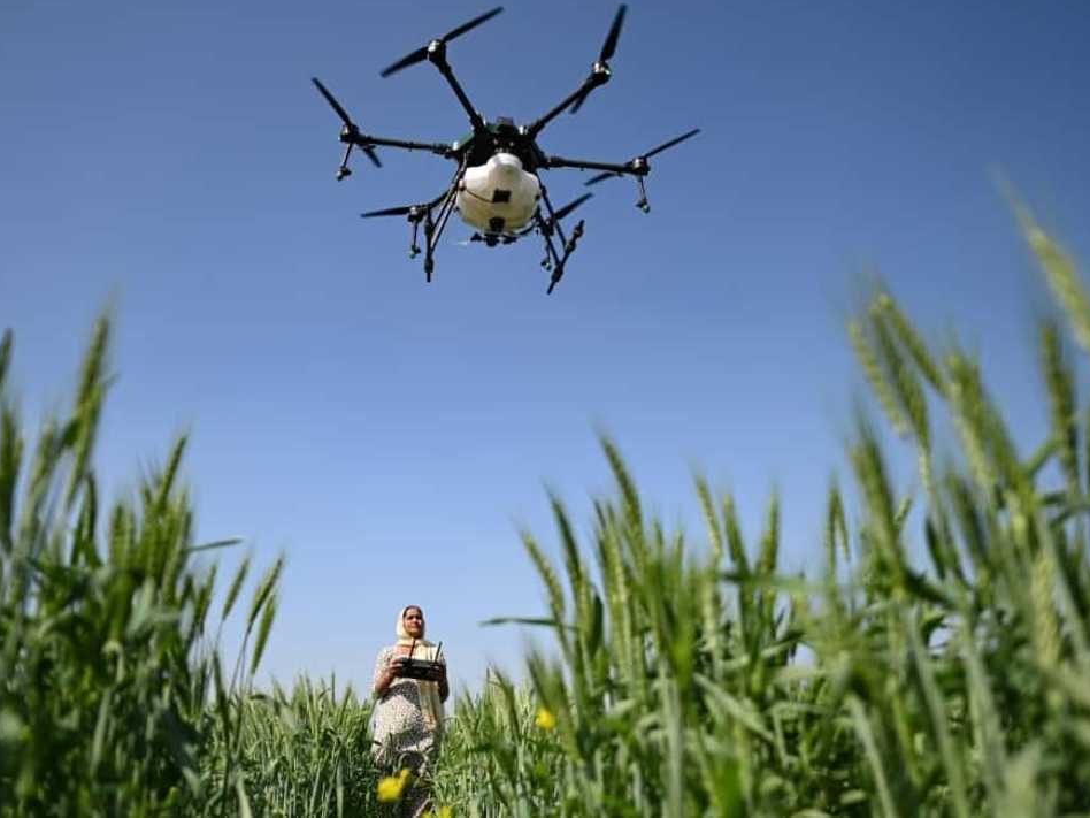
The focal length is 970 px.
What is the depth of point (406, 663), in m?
3.401
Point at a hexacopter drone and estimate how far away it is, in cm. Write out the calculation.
Location: (497, 163)
Edges: (343, 155), (690, 137)
Size in the image = √((690 − 343)² + (155 − 137)²) = 347 px
Actual size ≈ 152.4 cm
Distance from the camera = focal length × actual size ÷ size in the image = 970 × 152.4 ÷ 347 = 426.0 cm
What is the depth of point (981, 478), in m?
1.102
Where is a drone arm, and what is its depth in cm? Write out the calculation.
Location: (403, 144)
Edges: (354, 139), (452, 151)
Size in the image = √((452 − 354)² + (151 − 139)²) = 99 px
Actual size ≈ 45.7 cm
Distance from the camera = focal length × actual size ÷ size in the image = 970 × 45.7 ÷ 99 = 447.8 cm
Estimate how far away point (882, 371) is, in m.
1.160
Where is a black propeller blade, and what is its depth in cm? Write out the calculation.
Location: (444, 40)
Edges: (382, 75), (500, 8)
Size in the image = √((500 − 382)² + (75 − 8)²) = 136 px
Actual size ≈ 52.1 cm
Distance from the camera = focal length × actual size ÷ size in the image = 970 × 52.1 ÷ 136 = 371.6 cm
